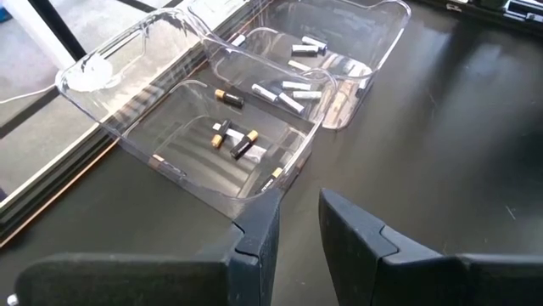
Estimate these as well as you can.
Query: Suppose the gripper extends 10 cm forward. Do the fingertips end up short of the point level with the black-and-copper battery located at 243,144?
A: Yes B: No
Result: A: Yes
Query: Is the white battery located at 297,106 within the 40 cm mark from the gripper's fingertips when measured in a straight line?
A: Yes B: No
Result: A: Yes
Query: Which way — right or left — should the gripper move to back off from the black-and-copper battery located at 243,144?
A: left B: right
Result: B: right
